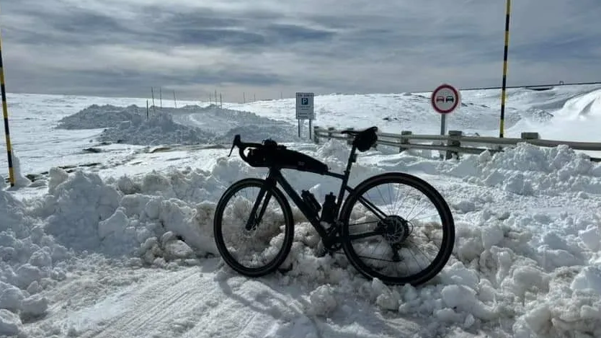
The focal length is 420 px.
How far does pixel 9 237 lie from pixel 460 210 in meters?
4.89

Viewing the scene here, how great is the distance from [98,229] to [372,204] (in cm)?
285

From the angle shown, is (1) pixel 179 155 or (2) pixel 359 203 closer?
(2) pixel 359 203

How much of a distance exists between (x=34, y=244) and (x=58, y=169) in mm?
1468

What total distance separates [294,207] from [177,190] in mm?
1847

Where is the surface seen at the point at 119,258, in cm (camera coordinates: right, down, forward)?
(-177, 88, 400)

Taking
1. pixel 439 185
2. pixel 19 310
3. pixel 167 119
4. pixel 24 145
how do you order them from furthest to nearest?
pixel 167 119 → pixel 24 145 → pixel 439 185 → pixel 19 310

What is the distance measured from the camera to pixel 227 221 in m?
4.11

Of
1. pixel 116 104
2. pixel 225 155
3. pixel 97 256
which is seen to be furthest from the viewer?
pixel 116 104

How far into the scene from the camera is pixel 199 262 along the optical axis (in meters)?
4.04

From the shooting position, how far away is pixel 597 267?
3.12 metres

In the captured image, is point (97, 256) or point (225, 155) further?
point (225, 155)

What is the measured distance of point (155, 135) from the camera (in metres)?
22.5

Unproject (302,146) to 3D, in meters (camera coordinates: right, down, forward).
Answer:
(0.05, -0.77, 14.55)

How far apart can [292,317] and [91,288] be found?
1.79 metres

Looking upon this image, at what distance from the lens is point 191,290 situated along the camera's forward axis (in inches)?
136

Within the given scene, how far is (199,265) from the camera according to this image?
157 inches

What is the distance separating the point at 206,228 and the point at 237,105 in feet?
234

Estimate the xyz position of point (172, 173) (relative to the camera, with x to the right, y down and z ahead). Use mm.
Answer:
(-1771, 60, 5703)

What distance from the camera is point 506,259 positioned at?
10.9 feet

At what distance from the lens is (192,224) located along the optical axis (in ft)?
14.2

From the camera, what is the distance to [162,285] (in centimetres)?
354

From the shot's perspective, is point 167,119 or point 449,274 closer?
point 449,274
